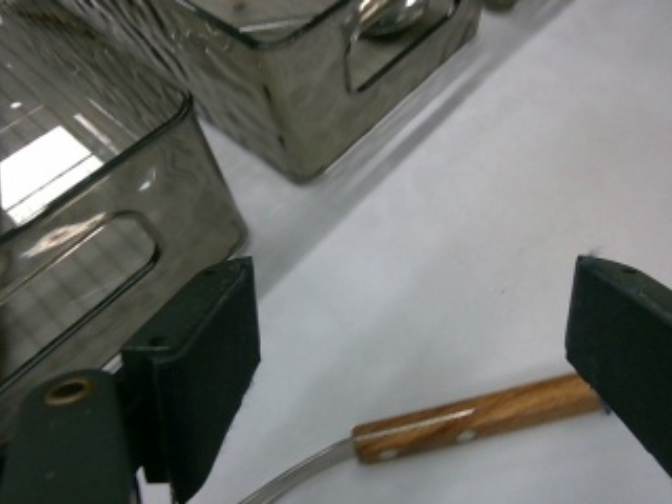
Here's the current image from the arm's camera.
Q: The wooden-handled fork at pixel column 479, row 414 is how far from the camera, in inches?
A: 5.8
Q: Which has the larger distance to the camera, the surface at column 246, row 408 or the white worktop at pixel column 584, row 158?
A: white worktop at pixel column 584, row 158
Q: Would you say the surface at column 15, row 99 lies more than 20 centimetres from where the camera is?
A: yep
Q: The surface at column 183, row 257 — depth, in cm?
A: 17.8
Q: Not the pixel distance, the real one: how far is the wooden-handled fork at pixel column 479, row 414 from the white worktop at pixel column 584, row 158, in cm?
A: 13.8
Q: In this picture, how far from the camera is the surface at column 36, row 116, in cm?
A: 25.6
